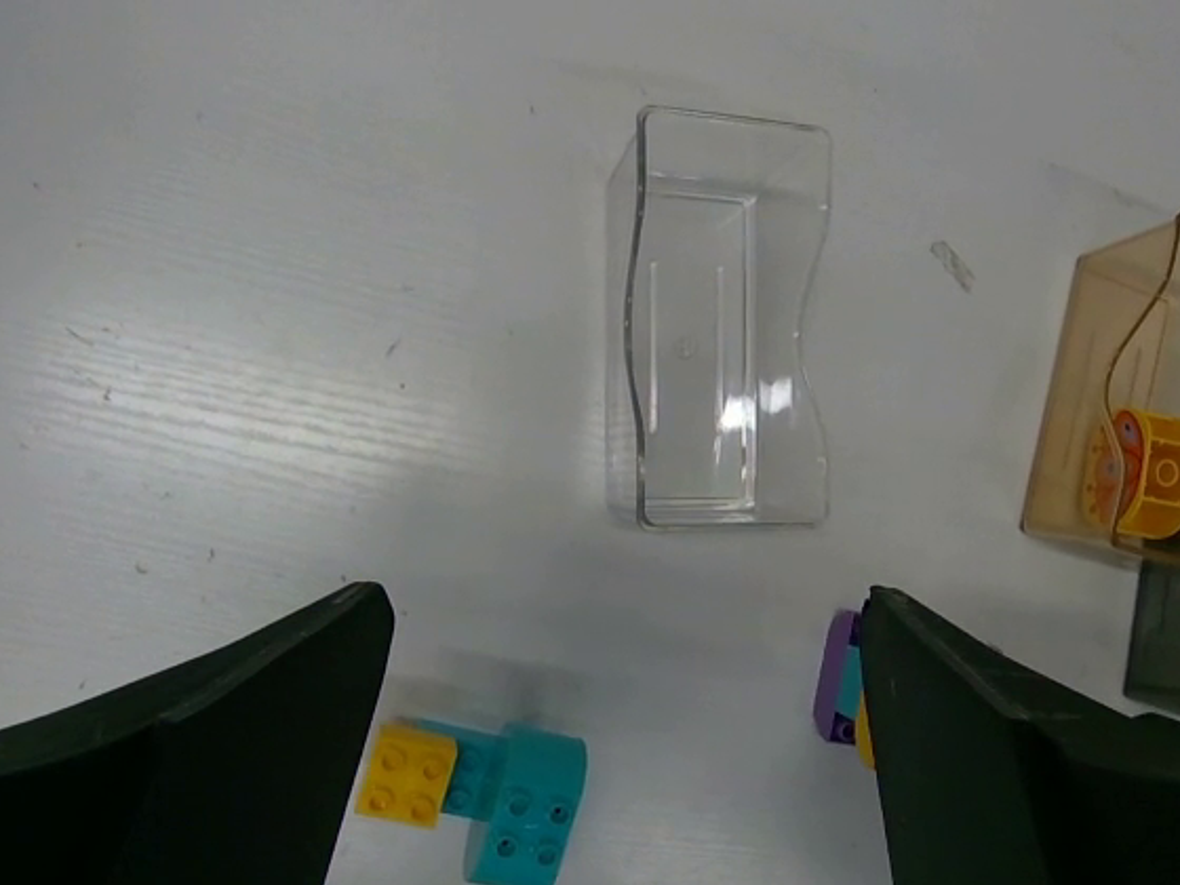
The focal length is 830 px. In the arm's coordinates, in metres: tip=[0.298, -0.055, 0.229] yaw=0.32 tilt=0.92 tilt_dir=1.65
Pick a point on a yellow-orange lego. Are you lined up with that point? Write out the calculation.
Yellow-orange lego: pixel (414, 759)
Spot straight below the gripper: (481, 554)
Offset right in the picture ≈ -0.029 m
Offset up in the picture ≈ -0.078 m
Picture right, in the arm's axes = (cos(yaw), sin(yaw)) = (cos(0.32), sin(0.32)) = (0.949, 0.315)
Picture up, in the arm's axes = (-sin(yaw), cos(yaw)) = (-0.315, 0.949)
Move = offset right · picture right + offset up · picture up = -0.029 · (0.949, 0.315) + (-0.078) · (-0.315, 0.949) = (-0.003, -0.083) m
Target = tip + move = (0.298, -0.055) + (-0.003, -0.083) = (0.295, -0.138) m
Distance to move = √((-0.003)² + (-0.083)²) = 0.083 m
Lined up (within 0.02 m)? 0.083 ≥ 0.02, so no
